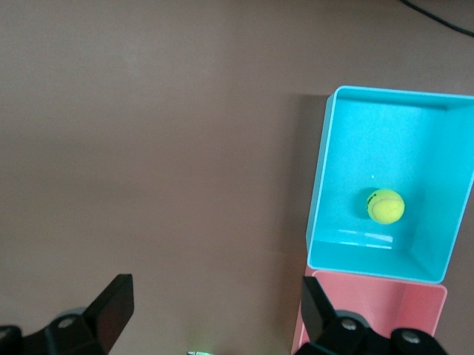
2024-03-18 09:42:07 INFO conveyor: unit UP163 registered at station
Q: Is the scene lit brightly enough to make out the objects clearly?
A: Yes, it's lit well enough.
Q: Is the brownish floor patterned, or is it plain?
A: The floor looks plain, with no obvious pattern.
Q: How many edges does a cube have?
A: A cube has twelve edges.
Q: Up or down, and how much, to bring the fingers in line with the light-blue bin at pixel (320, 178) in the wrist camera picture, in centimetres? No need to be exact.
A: Up: 2 cm
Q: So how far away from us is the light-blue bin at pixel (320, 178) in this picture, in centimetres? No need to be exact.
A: 51 cm
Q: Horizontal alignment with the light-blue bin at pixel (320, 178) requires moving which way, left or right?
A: Right
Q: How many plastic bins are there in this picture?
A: There are two plastic bins.
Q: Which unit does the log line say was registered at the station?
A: The log line says unit UP163 was registered.
